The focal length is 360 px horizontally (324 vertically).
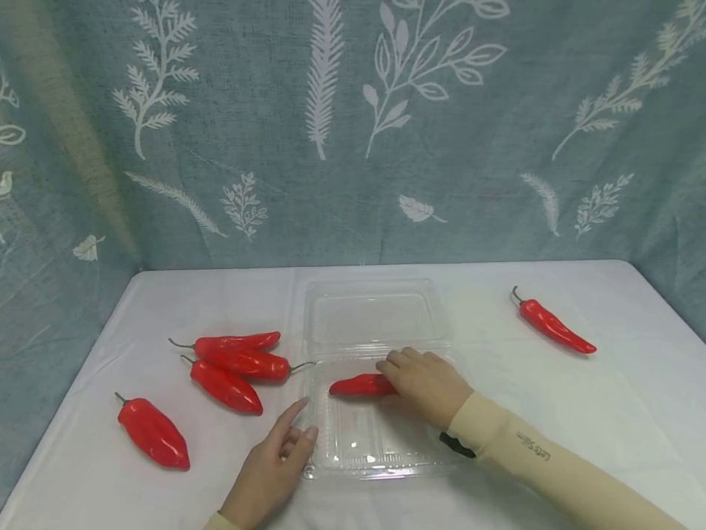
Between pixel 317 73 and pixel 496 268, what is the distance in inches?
20.04

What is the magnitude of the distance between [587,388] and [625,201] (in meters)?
0.367

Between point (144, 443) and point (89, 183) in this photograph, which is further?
point (89, 183)

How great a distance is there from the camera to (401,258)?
0.718 metres

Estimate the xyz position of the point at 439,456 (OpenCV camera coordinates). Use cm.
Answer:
(10.8, 26.6, 45.8)

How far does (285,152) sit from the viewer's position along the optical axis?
21.03 inches

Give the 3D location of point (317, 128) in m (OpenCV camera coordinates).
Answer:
(-0.050, -0.211, 0.503)

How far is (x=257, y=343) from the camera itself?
548 mm

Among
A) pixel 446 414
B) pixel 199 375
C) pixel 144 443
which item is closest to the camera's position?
pixel 446 414

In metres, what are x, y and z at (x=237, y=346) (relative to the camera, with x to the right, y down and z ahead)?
(-0.172, 0.134, 0.539)

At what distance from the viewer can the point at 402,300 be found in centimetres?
65.0

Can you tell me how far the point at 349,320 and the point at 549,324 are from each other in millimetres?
326

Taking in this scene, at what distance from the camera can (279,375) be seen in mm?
517

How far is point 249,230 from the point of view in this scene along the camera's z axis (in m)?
0.646

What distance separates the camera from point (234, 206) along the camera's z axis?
1.994 feet

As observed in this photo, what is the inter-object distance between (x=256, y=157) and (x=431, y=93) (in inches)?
10.50

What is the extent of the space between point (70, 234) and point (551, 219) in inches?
30.22

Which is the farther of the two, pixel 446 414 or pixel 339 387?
pixel 339 387

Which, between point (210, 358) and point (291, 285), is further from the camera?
point (291, 285)

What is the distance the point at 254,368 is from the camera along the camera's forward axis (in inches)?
20.20

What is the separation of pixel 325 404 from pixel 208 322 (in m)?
0.250

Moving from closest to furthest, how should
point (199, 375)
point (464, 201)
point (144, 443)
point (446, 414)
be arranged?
1. point (446, 414)
2. point (144, 443)
3. point (199, 375)
4. point (464, 201)

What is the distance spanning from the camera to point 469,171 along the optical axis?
588mm
